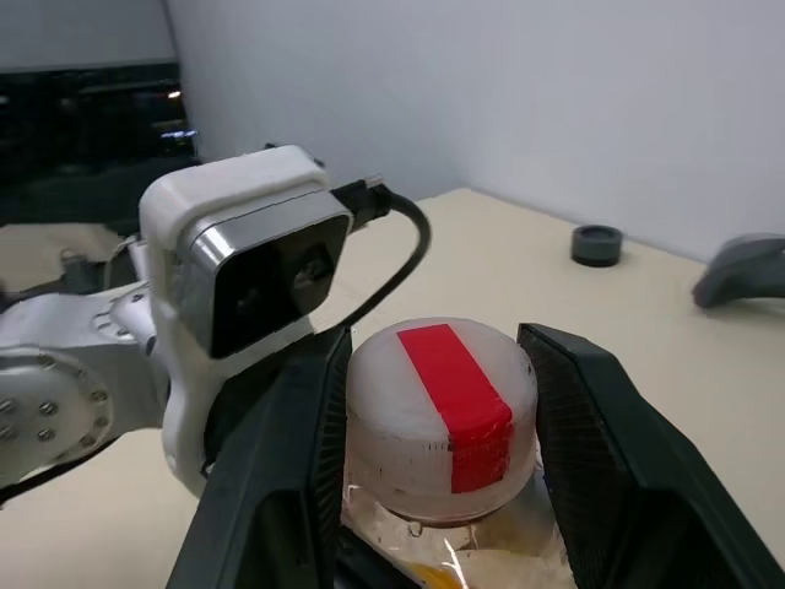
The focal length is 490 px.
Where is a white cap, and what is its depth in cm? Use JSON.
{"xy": [442, 399], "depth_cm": 8.4}
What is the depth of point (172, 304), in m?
0.124
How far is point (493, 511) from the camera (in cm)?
9.3
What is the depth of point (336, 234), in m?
0.129
